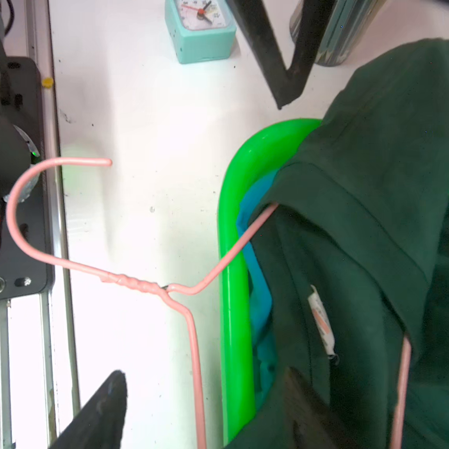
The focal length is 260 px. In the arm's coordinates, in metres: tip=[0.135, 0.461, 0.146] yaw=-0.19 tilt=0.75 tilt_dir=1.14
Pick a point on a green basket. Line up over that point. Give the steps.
Green basket: at (230, 283)
Spot straight below the gripper: (173, 339)
Error right in the image ≈ 0.019 m
Error up in the image ≈ 0.036 m
Image right, in the arm's axes = (cos(yaw), sin(yaw)) = (cos(-0.19), sin(-0.19)) = (0.982, -0.189)
Image up, in the arm's axes = (-sin(yaw), cos(yaw)) = (0.189, 0.982)
Move = error right · image right + error up · image up = 0.019 · (0.982, -0.189) + 0.036 · (0.189, 0.982) = (0.025, 0.032) m
Target = tip + move = (0.135, 0.461) + (0.025, 0.032) = (0.160, 0.493) m
Length of the move = √(0.025² + 0.032²) = 0.041 m
Lined up before the move (within 0.02 m)? 0.041 ≥ 0.02, so no
